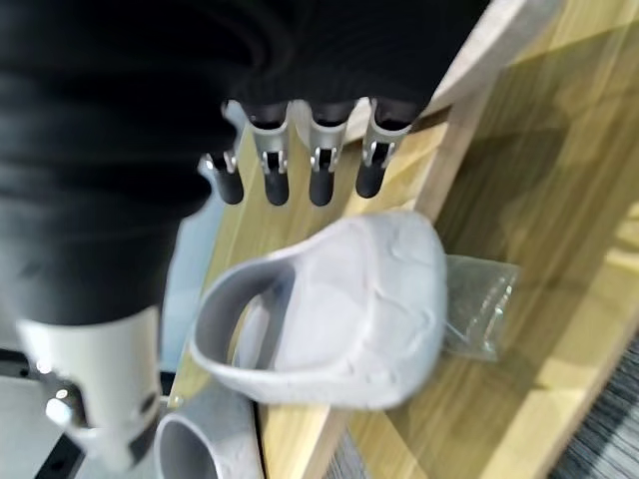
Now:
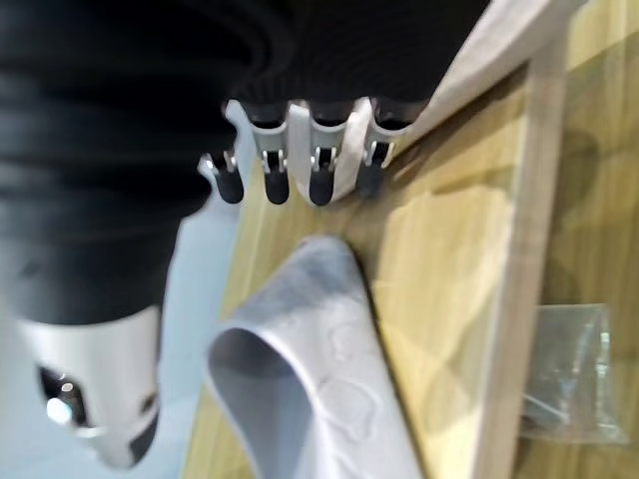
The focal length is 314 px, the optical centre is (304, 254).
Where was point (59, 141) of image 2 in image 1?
on the gripper
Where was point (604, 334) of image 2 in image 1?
[509, 287]
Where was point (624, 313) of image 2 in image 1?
[530, 275]
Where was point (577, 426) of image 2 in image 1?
[471, 346]
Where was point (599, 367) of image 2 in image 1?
[497, 310]
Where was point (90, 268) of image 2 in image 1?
on the gripper
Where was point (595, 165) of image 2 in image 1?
[559, 146]
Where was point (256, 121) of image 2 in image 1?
on the gripper
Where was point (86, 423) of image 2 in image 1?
on the gripper
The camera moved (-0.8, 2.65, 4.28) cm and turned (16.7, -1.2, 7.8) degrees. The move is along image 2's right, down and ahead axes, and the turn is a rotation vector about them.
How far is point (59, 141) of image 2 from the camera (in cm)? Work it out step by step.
Match in image 1: it moves with the camera, so can't triangulate
Estimated depth: about 4.4 cm
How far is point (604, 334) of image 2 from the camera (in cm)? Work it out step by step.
Match in image 1: (509, 287)
Lens distortion: small
Corrected for the turn = (509, 287) rotated by (-16.7, 1.2, -7.8) degrees = (541, 354)
Shift in x = 541 - 604 = -63 px
Pixels from centre = 541 - 304 = 237 px
Depth = (focal length * move right - pixels from centre * move ahead) / shift = (314 * (-0.8) - 237 * 4.28) / (-63) = (-251.2 - 1014.36) / (-63) = -1265.56 / (-63) = 20.1 cm
